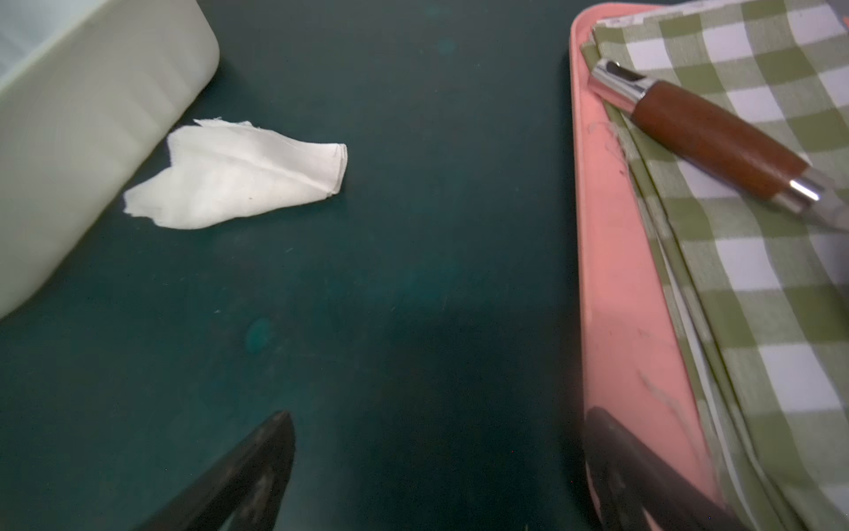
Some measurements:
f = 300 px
The sideways correction needed to align the end effector with the pink tray near x=632, y=355 is ninety millimetres right.
With respect to the fingers, the green checked cloth near x=753, y=271 is located on the right.
Along the tool axis, the green checked cloth near x=753, y=271 sits beyond the tool tip by seventy millimetres.
